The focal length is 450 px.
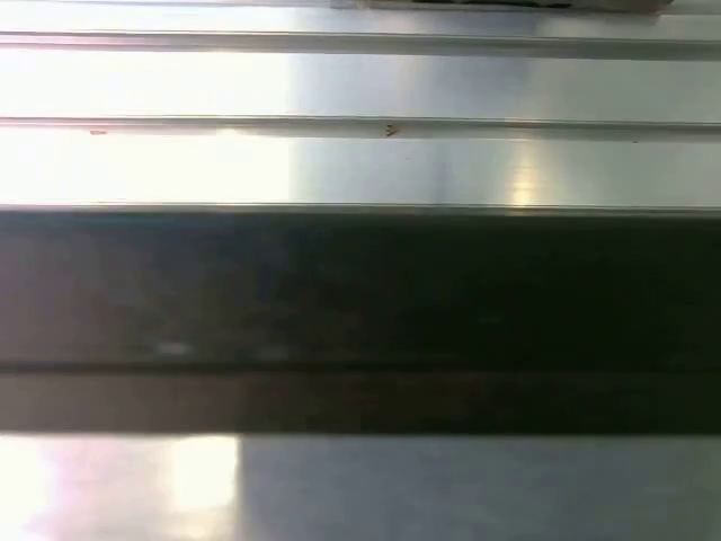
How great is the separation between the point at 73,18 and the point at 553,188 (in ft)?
0.758

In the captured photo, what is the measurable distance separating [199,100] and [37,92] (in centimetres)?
7.2

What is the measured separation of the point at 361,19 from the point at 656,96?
0.142 meters

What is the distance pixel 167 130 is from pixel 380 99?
0.098 meters

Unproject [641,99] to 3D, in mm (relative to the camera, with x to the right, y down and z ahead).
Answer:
(132, -82, 206)

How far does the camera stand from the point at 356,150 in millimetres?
204

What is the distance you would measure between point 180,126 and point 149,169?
0.024 m

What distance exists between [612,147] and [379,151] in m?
0.108

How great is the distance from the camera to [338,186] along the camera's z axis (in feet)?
0.665

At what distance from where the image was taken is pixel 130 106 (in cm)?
19.9

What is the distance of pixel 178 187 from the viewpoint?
0.200 metres

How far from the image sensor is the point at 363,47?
0.673 feet

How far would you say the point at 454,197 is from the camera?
0.665 ft

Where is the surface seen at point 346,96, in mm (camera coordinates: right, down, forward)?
(-5, -81, 203)

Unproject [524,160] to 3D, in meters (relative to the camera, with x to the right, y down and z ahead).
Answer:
(0.076, -0.053, 0.204)

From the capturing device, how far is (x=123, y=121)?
0.199 m

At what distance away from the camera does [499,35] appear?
20.6cm

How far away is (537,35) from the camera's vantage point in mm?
206
